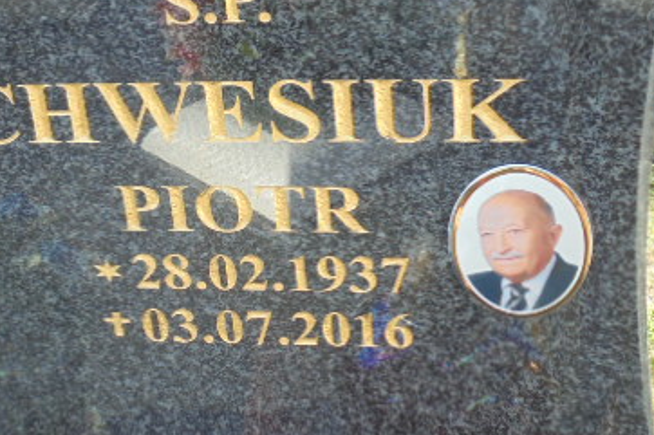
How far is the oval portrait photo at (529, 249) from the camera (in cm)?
90.6
